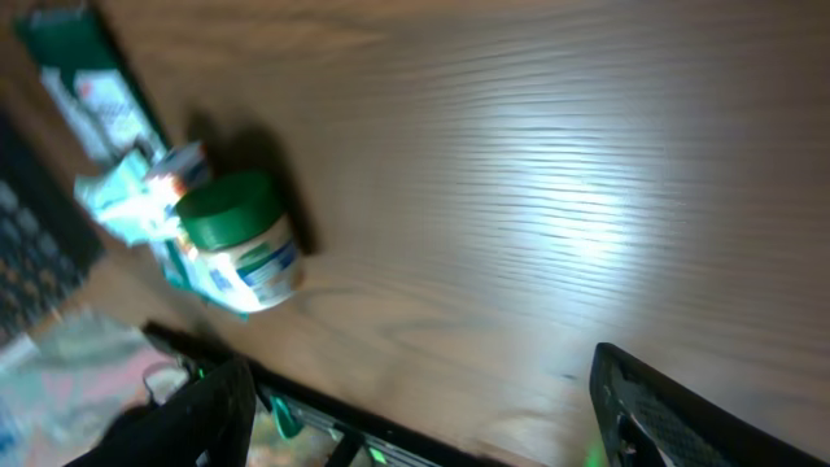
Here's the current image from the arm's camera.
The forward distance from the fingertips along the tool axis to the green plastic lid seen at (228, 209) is 16.9 centimetres.
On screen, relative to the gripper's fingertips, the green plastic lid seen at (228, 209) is higher.
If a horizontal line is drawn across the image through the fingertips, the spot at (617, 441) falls below it.
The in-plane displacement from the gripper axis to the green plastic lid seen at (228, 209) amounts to 11.4 centimetres to the left and 2.4 centimetres down.
